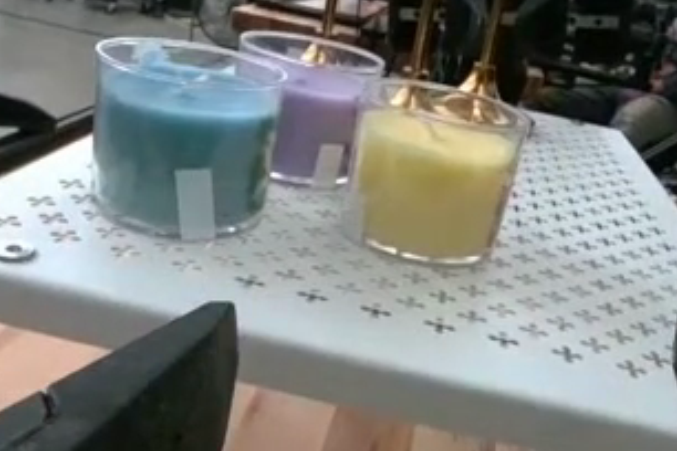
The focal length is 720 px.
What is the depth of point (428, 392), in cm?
15.5
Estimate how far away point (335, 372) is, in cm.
15.6
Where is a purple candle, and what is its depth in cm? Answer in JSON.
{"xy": [321, 100], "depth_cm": 23.3}
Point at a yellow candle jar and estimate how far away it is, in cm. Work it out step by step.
Position in the image: (441, 144)
Endpoints: (357, 152), (508, 196)
Size in pixels = sqrt((508 - 357)^2 + (196 - 152)^2) = 157 px
True size ≈ 4.6 cm
Depth = focal length * true size / size in pixels = 720 * 4.6 / 157 = 21.1 cm
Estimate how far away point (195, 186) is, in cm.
18.7
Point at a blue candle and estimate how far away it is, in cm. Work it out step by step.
Position in the image: (189, 98)
Endpoints: (95, 129), (271, 149)
Size in pixels = sqrt((271 - 95)^2 + (149 - 129)^2) = 177 px
True size ≈ 4.6 cm
Depth = focal length * true size / size in pixels = 720 * 4.6 / 177 = 18.7 cm
